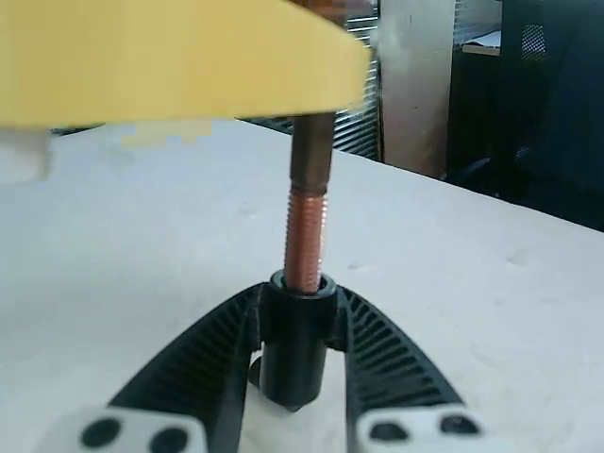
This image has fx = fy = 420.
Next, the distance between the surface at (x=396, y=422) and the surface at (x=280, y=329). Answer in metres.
Roughly 0.05 m in a straight line.
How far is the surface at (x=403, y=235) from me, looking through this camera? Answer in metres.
It's 0.39 m away.
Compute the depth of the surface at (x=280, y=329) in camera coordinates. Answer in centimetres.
Its depth is about 13 cm.
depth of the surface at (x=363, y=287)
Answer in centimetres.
32 cm.
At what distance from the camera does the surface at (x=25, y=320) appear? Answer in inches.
Maybe 12 in.
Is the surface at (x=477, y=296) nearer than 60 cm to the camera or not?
Yes
